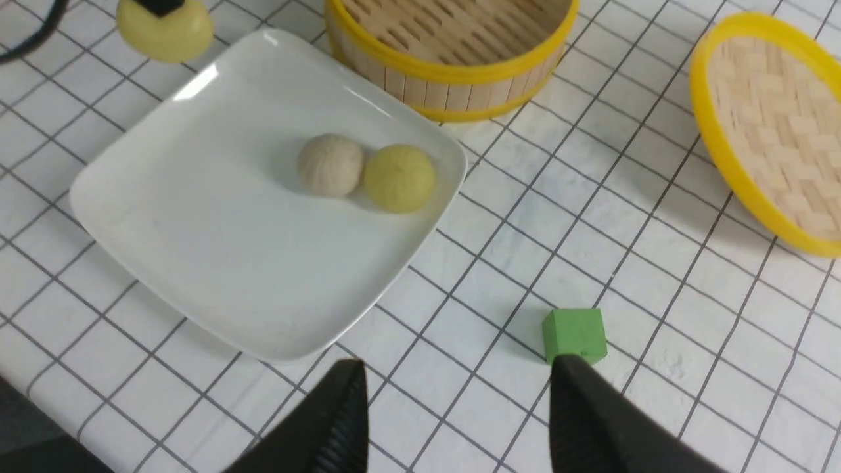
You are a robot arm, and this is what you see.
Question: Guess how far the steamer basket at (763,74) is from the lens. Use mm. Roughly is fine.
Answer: 529 millimetres, roughly.

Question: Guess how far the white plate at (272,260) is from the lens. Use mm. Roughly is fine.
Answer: 454 millimetres, roughly.

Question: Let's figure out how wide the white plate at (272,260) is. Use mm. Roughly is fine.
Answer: It's about 241 millimetres across.

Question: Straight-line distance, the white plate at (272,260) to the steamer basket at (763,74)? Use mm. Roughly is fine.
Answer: Straight line: 451 millimetres.

